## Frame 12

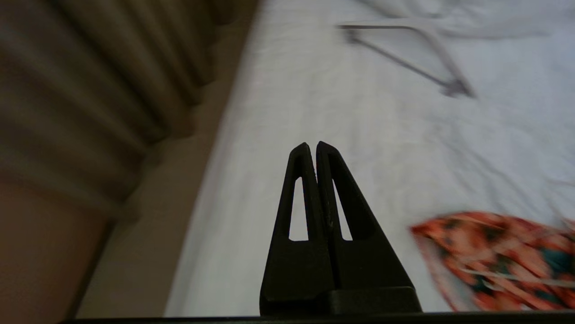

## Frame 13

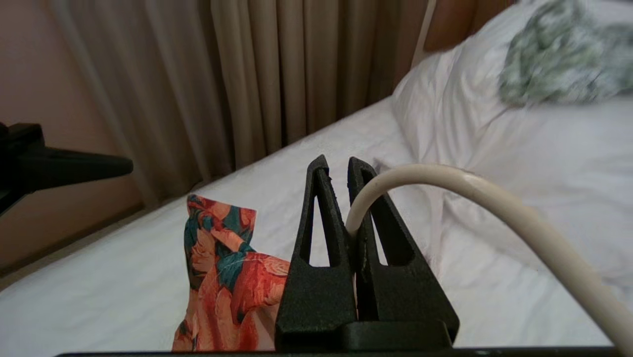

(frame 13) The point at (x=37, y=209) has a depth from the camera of 136.2 centimetres.
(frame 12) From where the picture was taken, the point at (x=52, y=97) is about 106.3 centimetres away.
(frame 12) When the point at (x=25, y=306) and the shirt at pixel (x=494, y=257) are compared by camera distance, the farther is the point at (x=25, y=306).
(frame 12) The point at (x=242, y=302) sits 59.7 centimetres from the camera.
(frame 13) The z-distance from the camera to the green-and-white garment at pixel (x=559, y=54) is 73.1 centimetres.
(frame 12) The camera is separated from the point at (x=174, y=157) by 153.6 centimetres.
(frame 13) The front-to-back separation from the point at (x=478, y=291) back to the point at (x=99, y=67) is 56.0 centimetres.
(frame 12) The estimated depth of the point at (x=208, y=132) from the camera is 159.0 centimetres.
